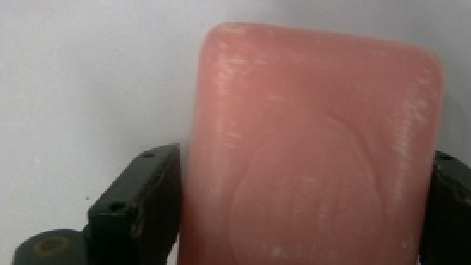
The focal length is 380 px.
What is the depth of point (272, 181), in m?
0.066
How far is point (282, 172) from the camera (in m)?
0.066
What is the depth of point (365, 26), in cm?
10.4
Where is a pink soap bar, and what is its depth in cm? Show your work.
Location: (318, 102)
Edge pixels: (186, 187), (422, 216)
Size in pixels = √((422 − 186)² + (216 − 187)²) = 238 px
Physical size ≈ 4.4 cm
Depth = focal length × physical size ÷ size in pixels = 380 × 4.4 ÷ 238 = 7.0 cm
